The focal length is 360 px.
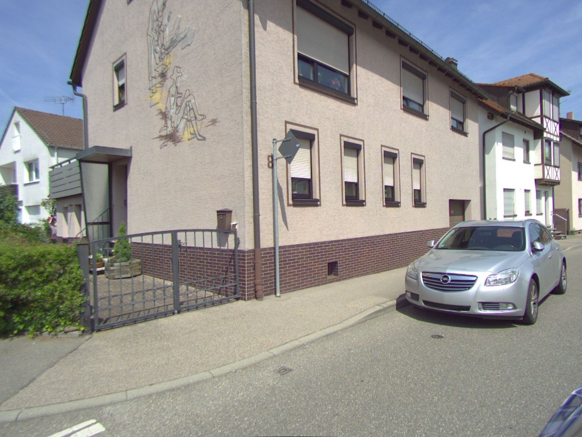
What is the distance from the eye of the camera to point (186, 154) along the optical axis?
756 centimetres

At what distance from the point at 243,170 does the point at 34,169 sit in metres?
21.7

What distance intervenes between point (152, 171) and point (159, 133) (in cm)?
91

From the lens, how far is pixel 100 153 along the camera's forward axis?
8.97 meters

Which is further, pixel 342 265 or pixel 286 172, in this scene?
pixel 342 265

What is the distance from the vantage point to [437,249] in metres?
6.39

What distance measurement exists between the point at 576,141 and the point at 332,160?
27.9 metres

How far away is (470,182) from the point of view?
1448cm

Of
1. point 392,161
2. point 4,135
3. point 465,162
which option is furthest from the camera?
point 4,135

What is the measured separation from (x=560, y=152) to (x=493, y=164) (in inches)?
542

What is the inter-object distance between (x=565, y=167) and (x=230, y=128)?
29735 mm

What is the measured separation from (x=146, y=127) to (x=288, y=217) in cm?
449

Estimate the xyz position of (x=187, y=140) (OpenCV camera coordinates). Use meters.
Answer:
(-2.16, -1.57, 7.53)

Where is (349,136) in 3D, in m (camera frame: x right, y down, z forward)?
(1.37, -1.86, 8.49)

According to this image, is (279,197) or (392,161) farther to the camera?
(392,161)

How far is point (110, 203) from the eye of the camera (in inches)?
411

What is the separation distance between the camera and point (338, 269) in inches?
319

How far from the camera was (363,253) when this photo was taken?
8789mm

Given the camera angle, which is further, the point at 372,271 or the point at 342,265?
the point at 372,271

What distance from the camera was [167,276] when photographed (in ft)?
26.7

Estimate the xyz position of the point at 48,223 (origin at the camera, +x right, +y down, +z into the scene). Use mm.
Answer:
(-10507, 182, 15753)

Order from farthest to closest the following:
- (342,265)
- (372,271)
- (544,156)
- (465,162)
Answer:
1. (544,156)
2. (465,162)
3. (372,271)
4. (342,265)

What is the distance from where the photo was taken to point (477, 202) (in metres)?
15.0
